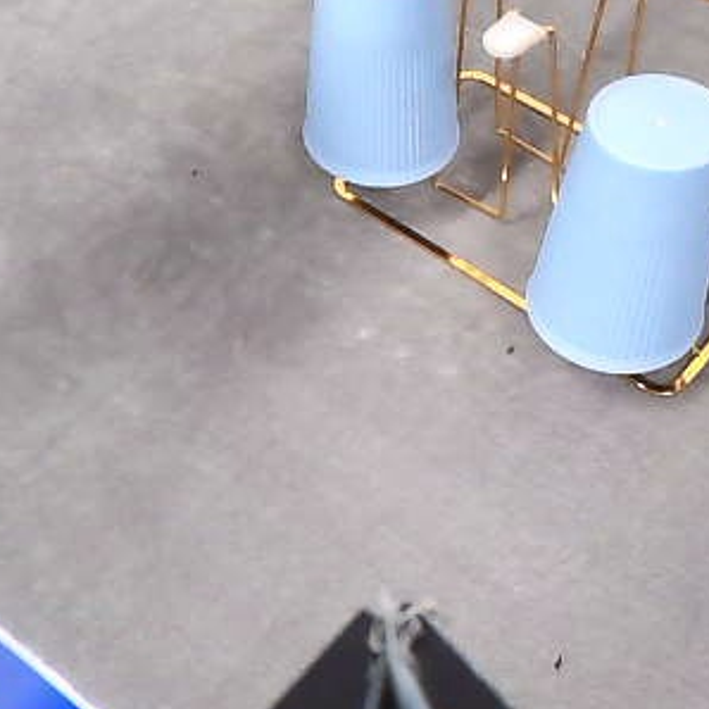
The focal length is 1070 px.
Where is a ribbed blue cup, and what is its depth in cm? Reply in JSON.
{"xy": [384, 115], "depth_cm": 49.7}
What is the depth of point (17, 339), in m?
0.54
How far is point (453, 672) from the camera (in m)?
0.11
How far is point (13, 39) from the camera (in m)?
0.67
